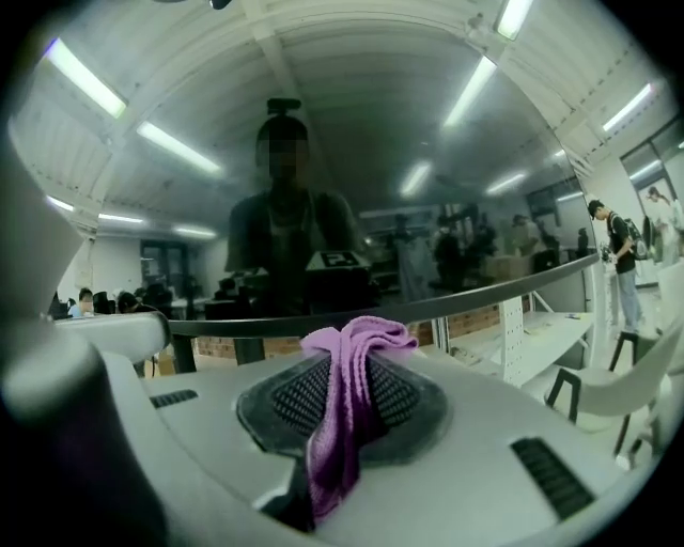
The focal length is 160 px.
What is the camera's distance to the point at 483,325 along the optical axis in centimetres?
95.6

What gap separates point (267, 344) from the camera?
1.083 metres

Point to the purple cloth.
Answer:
(342,417)

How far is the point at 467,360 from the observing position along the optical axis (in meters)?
0.630

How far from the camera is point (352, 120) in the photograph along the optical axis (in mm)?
143

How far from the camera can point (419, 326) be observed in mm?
1052

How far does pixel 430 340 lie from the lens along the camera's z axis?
0.997 m

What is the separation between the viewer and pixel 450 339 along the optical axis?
3.243 ft
